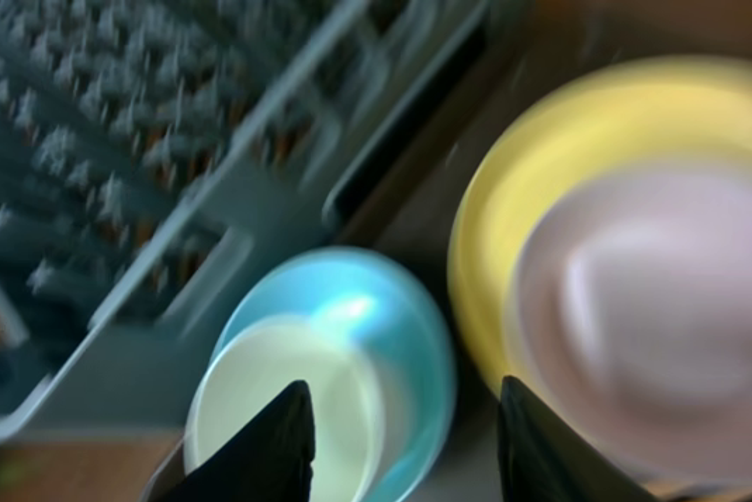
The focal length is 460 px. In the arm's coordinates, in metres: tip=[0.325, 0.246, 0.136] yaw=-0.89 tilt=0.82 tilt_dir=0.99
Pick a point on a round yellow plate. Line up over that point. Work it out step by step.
Round yellow plate: pixel (689, 106)
Going straight down, the gripper lands at: (486, 417)
Gap right in the picture ~ 0.110 m
Gap up in the picture ~ 0.145 m
Picture right, in the arm's axes = (cos(yaw), sin(yaw)) = (cos(-0.89), sin(-0.89)) = (0.629, -0.777)
Picture up, in the arm's axes = (-sin(yaw), cos(yaw)) = (0.777, 0.629)
Move = gap right * picture right + gap up * picture up = 0.110 * (0.629, -0.777) + 0.145 * (0.777, 0.629) = (0.182, 0.006) m
Goal = tip + move = (0.325, 0.246) + (0.182, 0.006) = (0.507, 0.252) m
Length of the move = sqrt(0.182**2 + 0.006**2) = 0.182 m
Lined up to begin with (within 0.02 m)? 0.182 >= 0.02, so no
